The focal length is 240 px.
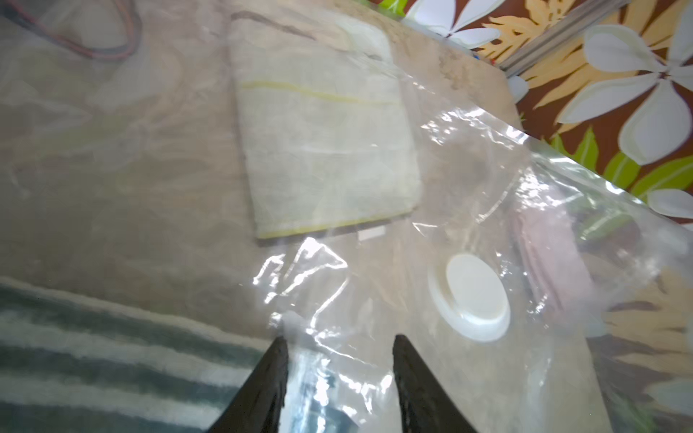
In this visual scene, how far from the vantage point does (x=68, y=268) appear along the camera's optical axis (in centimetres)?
12.7

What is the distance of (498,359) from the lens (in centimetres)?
30.2

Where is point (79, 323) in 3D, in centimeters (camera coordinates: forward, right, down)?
(12.5, -13.7, 5.4)

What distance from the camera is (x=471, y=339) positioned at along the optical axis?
0.928 ft

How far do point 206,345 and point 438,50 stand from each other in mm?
470

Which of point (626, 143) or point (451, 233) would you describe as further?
point (626, 143)

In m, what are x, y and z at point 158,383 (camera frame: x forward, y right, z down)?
(0.136, -0.104, 0.090)

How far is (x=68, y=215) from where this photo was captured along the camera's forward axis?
0.432 ft

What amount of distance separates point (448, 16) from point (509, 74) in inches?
10.71

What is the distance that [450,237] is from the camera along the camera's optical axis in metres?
0.302

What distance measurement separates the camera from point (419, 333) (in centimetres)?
24.3

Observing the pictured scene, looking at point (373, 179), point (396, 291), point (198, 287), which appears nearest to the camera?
point (198, 287)

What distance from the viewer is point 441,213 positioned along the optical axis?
303mm

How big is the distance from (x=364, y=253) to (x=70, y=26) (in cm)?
25.0

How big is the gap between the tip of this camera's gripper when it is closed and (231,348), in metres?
0.102

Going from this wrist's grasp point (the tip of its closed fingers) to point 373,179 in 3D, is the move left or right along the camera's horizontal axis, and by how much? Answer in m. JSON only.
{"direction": "right", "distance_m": 0.026}

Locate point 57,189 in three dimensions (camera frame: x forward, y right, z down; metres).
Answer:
(0.132, -0.156, -0.012)

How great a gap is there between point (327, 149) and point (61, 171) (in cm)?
16.0

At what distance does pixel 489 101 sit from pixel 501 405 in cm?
45.3

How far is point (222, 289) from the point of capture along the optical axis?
0.162 meters

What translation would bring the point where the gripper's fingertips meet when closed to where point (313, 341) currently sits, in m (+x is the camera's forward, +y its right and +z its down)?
(0.092, -0.024, 0.042)

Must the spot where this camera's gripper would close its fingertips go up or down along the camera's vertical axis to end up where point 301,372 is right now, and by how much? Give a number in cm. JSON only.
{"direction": "down", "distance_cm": 5.9}

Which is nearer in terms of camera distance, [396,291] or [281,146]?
[281,146]

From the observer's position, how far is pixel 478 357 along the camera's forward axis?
11.16 inches

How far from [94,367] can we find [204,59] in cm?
19.9

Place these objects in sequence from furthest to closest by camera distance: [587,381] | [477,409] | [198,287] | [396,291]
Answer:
[587,381] > [477,409] > [396,291] > [198,287]

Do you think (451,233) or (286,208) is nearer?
(286,208)
